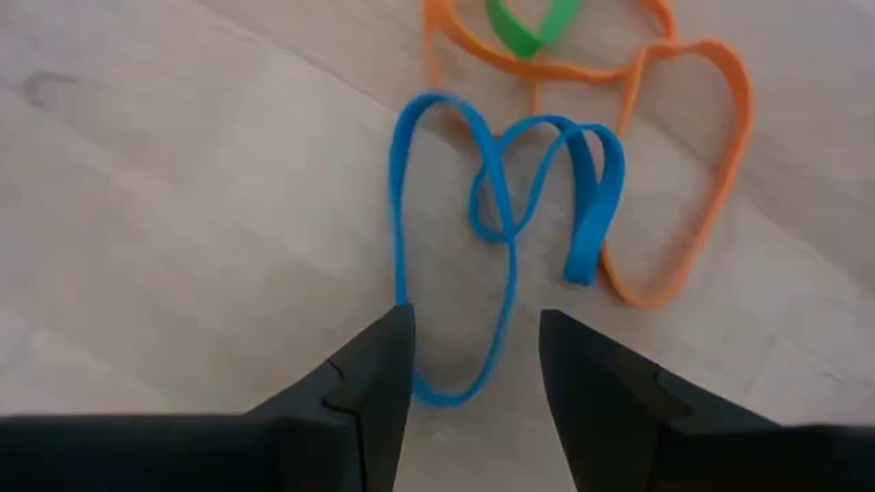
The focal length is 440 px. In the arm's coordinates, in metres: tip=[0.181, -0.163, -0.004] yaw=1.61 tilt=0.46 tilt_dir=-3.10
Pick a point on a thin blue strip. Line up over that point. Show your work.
Thin blue strip: pixel (596, 192)
Spot straight below the gripper: (480, 322)
Offset right in the picture ≈ 0.028 m
Offset up in the picture ≈ 0.033 m
Picture right, in the arm's axes = (cos(yaw), sin(yaw)) = (cos(1.61), sin(1.61)) = (-0.039, 0.999)
Picture up, in the arm's axes = (-sin(yaw), cos(yaw)) = (-0.999, -0.039)
Move = offset right × picture right + offset up × picture up = 0.028 × (-0.039, 0.999) + 0.033 × (-0.999, -0.039) = (-0.034, 0.027) m
New position = tip + move = (0.181, -0.163) + (-0.034, 0.027) = (0.147, -0.136) m
Length of the move = √((-0.034)² + 0.027²) = 0.043 m
Lined up already (within 0.02 m)? 0.043 ≥ 0.02, so no
